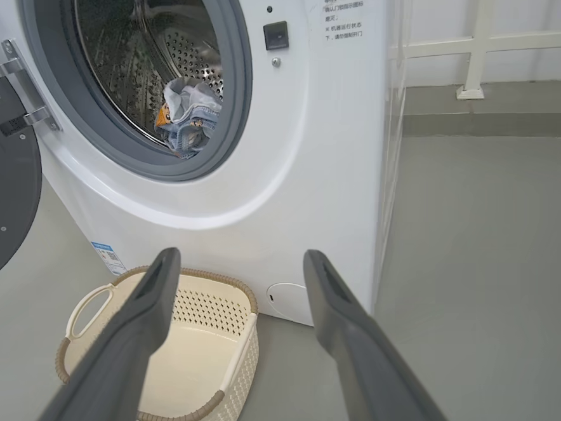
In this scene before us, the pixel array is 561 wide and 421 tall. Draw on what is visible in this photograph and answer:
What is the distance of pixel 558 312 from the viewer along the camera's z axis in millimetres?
478

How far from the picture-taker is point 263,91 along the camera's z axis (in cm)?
30.4

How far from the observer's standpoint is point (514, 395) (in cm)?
39.8

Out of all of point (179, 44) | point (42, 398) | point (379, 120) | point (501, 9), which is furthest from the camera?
point (501, 9)

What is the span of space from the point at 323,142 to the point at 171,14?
0.48 m

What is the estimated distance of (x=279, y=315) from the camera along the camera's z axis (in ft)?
1.65

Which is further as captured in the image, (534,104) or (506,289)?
(534,104)

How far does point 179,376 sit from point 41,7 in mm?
558

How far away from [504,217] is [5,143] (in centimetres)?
86.7

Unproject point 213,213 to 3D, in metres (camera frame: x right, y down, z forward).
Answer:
(-0.094, 0.005, 0.429)

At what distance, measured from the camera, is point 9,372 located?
0.50 m

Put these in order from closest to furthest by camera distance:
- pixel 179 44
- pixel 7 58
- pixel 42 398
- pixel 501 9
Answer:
pixel 7 58 < pixel 42 398 < pixel 179 44 < pixel 501 9

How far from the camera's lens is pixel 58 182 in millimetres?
503

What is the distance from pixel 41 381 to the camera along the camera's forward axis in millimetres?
485

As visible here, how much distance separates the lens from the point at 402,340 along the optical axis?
472 millimetres

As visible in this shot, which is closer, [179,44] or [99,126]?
[99,126]

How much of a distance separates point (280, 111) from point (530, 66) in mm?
973

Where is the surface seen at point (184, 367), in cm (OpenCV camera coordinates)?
(-15.6, 26.0, 49.1)

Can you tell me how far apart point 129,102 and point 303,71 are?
14.18 inches

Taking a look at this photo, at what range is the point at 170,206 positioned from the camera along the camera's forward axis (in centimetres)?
45.4

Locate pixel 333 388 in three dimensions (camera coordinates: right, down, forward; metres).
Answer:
(0.071, 0.241, 0.432)

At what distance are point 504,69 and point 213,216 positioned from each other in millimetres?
975

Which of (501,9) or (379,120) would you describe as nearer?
(379,120)
